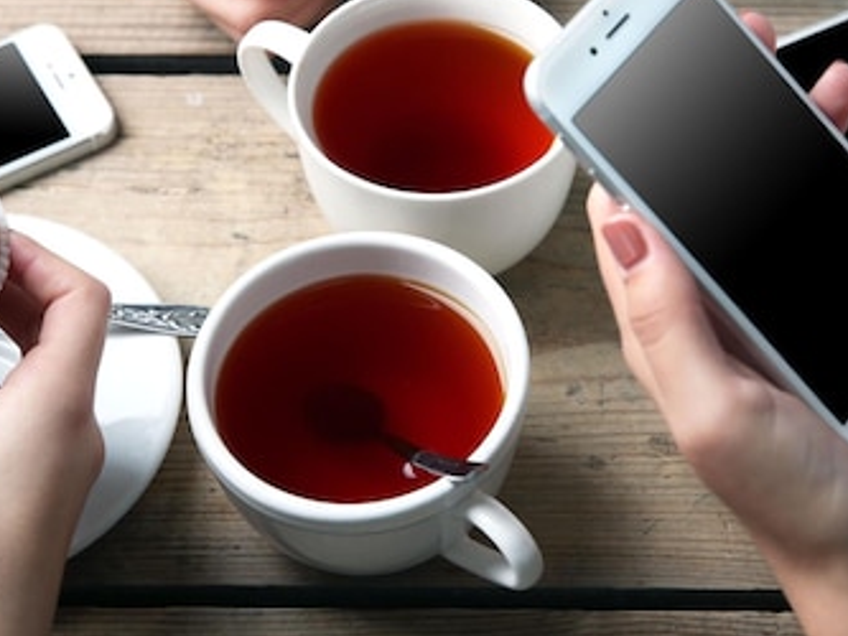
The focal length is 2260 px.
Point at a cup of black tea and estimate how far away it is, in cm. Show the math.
Pixel: (367, 405)
Edges: (253, 268), (520, 588)
Span in pixels = sqrt((520 - 253)^2 + (588 - 268)^2) = 417 px
Real span ≈ 11.1 cm
Distance from the camera = focal length * real span / span in pixels = 2260 * 11.1 / 417 = 60.2 cm
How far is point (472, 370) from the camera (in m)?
0.607
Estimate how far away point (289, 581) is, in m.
0.618
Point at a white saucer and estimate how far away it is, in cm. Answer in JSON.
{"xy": [120, 403], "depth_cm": 62.9}
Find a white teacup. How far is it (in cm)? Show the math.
Pixel: (413, 510)
Edges: (281, 253), (515, 588)
Span in pixels = sqrt((515 - 281)^2 + (588 - 253)^2) = 409 px
Real span ≈ 10.6 cm
Distance from the camera = focal length * real span / span in pixels = 2260 * 10.6 / 409 = 58.6 cm
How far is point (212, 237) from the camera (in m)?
0.681
